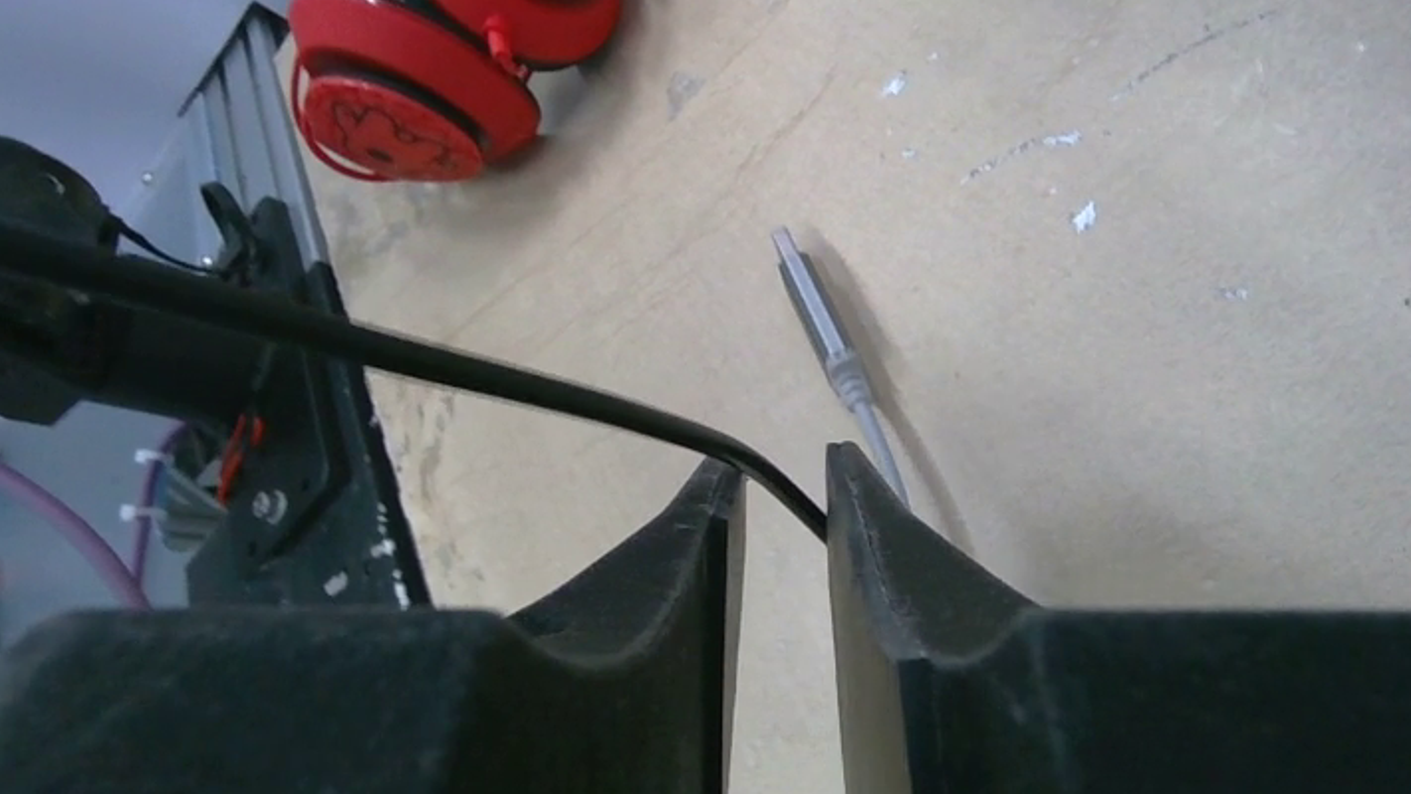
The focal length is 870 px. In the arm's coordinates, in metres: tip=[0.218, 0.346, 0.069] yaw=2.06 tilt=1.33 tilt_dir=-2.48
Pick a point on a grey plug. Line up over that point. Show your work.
Grey plug: at (808, 296)
Spot straight below the gripper: (941, 519)
Offset right in the image ≈ -0.029 m
Offset up in the image ≈ 0.060 m
Image right, in the arm's axes = (cos(yaw), sin(yaw)) = (cos(2.06), sin(2.06)) = (-0.470, 0.883)
Image up, in the arm's axes = (-sin(yaw), cos(yaw)) = (-0.883, -0.470)
Move = offset right · image right + offset up · image up = -0.029 · (-0.470, 0.883) + 0.060 · (-0.883, -0.470) = (-0.039, -0.054) m
Goal = tip + move = (0.218, 0.346) + (-0.039, -0.054) = (0.179, 0.292) m
Distance to move = √((-0.039)² + (-0.054)²) = 0.067 m
Already lined up (within 0.02 m)? 0.067 ≥ 0.02, so no
